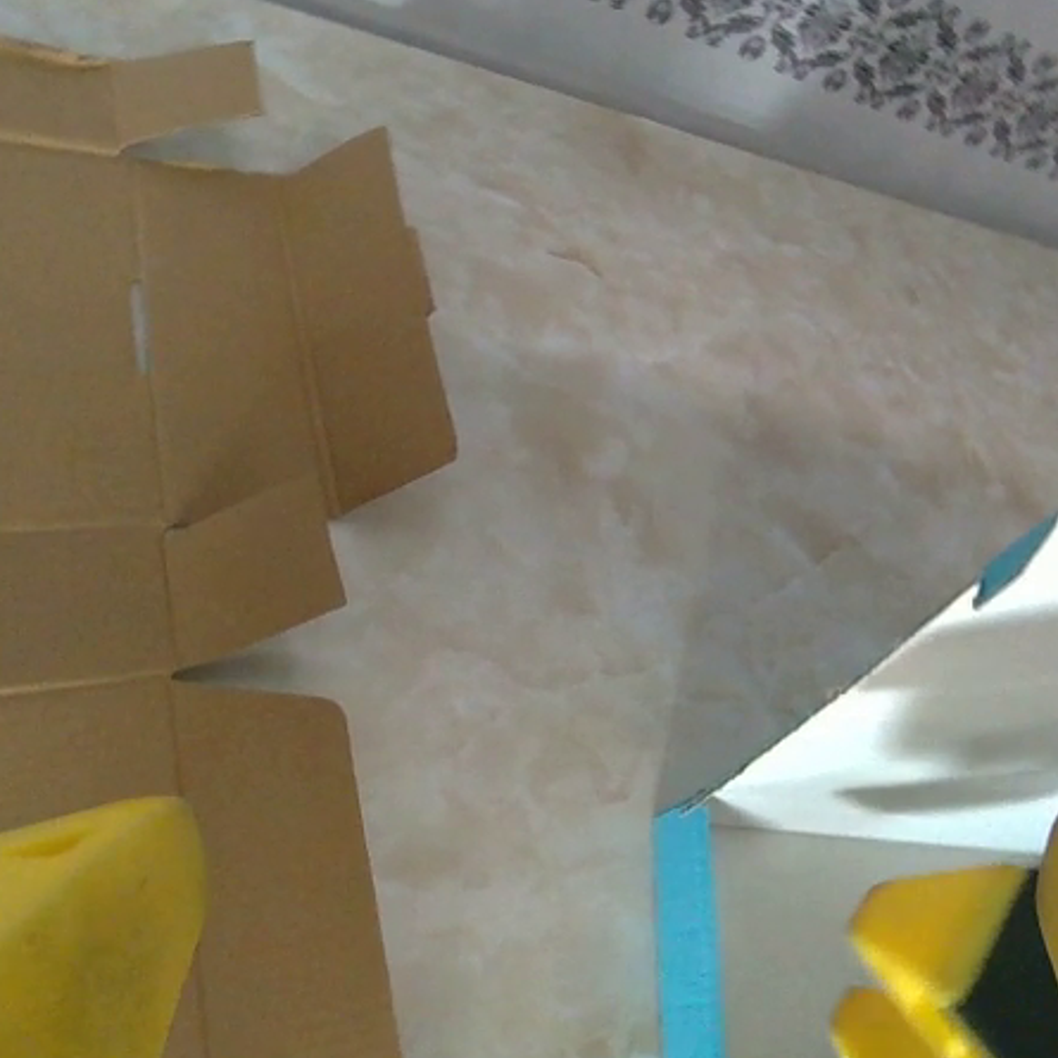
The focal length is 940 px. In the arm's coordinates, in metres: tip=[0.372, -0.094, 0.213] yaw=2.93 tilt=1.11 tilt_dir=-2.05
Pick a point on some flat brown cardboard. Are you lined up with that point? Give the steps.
Flat brown cardboard: pixel (36, 481)
Going straight down, the gripper lands at: (263, 1010)
Offset right in the picture ≈ -0.092 m
Offset up in the picture ≈ 0.134 m
Picture right, in the arm's axes = (cos(yaw), sin(yaw)) = (cos(2.93), sin(2.93)) = (-0.978, 0.210)
Picture up, in the arm's axes = (-sin(yaw), cos(yaw)) = (-0.210, -0.978)
Move = offset right × picture right + offset up × picture up = -0.092 × (-0.978, 0.210) + 0.134 × (-0.210, -0.978) = (0.062, -0.150) m
New position = tip + move = (0.372, -0.094) + (0.062, -0.150) = (0.434, -0.244) m
Length of the move = √(0.062² + (-0.150)²) = 0.162 m
Lined up (within 0.02 m)? 0.162 ≥ 0.02, so no
